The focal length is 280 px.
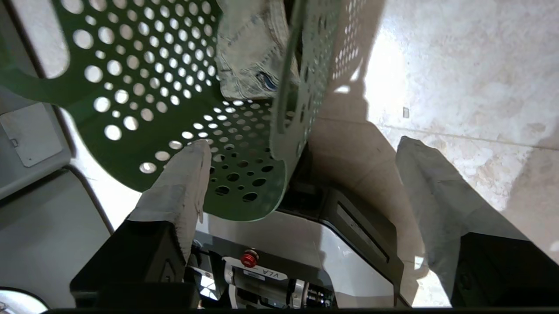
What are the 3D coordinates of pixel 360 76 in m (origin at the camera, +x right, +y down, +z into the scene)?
(0.147, -0.148, 0.512)

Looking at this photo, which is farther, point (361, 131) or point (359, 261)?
point (361, 131)

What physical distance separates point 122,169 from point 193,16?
0.887 ft

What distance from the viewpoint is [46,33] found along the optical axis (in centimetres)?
75.5

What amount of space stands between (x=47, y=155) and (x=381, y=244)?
973 millimetres

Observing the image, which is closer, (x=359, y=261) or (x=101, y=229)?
(x=359, y=261)

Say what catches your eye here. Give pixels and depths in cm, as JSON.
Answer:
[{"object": "basket", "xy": [144, 87], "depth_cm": 41.0}, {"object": "clothes", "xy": [249, 52], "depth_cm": 42.8}]

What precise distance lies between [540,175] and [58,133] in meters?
1.203

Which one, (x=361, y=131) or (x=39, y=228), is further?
(x=39, y=228)

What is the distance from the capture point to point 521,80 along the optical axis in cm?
43.1

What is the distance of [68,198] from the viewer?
95.8cm

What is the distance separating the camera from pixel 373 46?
0.481 metres

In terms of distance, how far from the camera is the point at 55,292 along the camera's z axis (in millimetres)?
933

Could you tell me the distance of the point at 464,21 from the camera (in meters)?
0.422

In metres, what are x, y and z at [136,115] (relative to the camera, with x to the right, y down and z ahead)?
(-0.203, -0.061, 0.403)

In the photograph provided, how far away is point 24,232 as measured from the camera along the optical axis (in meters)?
0.839

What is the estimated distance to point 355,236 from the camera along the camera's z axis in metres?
0.392

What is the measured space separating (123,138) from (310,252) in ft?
0.992
